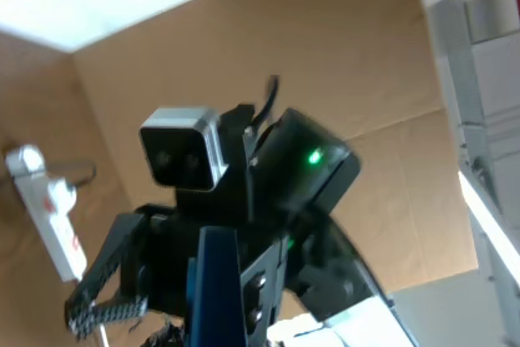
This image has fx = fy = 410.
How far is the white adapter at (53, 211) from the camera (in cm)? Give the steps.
True size ≈ 6.6 cm
Edge pixels: (34, 221), (75, 200)
Size in the image = √((75 - 34)² + (221 - 200)²) = 46 px
Depth = focal length · true size / size in the image = 410 · 6.6 / 46 = 58.8 cm
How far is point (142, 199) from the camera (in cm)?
103.0
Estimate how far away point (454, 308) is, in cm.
336.1
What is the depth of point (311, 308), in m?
0.335
